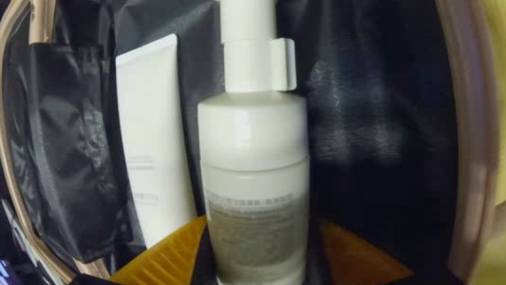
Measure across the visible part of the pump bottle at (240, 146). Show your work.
Real size ≈ 3.9 cm
Opposite edges: (199, 148), (308, 143)
Apparent size = sqrt((308 - 199)^2 + (148 - 143)^2) = 109 px
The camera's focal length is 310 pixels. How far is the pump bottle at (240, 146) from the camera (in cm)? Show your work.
Depth = focal length * real size / apparent size = 310 * 3.9 / 109 = 11.1 cm
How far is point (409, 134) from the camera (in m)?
0.133
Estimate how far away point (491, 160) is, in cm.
8.2
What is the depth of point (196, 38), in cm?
18.4
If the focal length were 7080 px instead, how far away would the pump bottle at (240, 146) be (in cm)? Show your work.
Depth = focal length * real size / apparent size = 7080 * 3.9 / 109 = 253.3 cm
